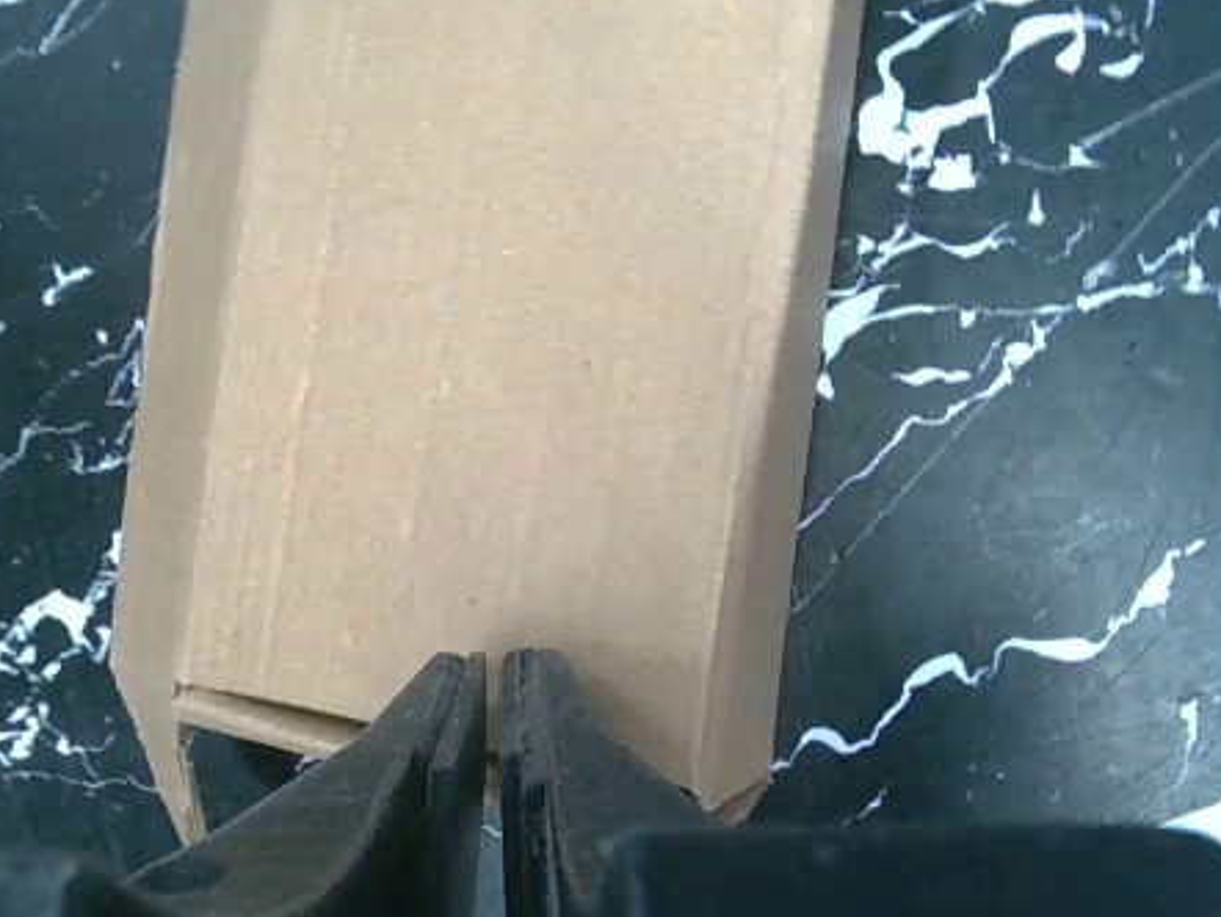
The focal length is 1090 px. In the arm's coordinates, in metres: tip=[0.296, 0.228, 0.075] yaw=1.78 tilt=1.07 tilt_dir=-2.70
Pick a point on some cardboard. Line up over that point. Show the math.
Cardboard: pixel (512, 128)
Going straight down, the gripper lands at: (500, 674)
Gap right in the picture ≈ 0.002 m
Gap up in the picture ≈ 0.079 m
Picture right, in the arm's axes = (cos(yaw), sin(yaw)) = (cos(1.78), sin(1.78)) = (-0.208, 0.978)
Picture up, in the arm's axes = (-sin(yaw), cos(yaw)) = (-0.978, -0.208)
Move = gap right * picture right + gap up * picture up = 0.002 * (-0.208, 0.978) + 0.079 * (-0.978, -0.208) = (-0.078, -0.014) m
Target = tip + move = (0.296, 0.228) + (-0.078, -0.014) = (0.218, 0.214) m
Distance to move = sqrt((-0.078)^2 + (-0.014)^2) = 0.079 m
Lined up already (within 0.02 m)? 0.079 >= 0.02, so no
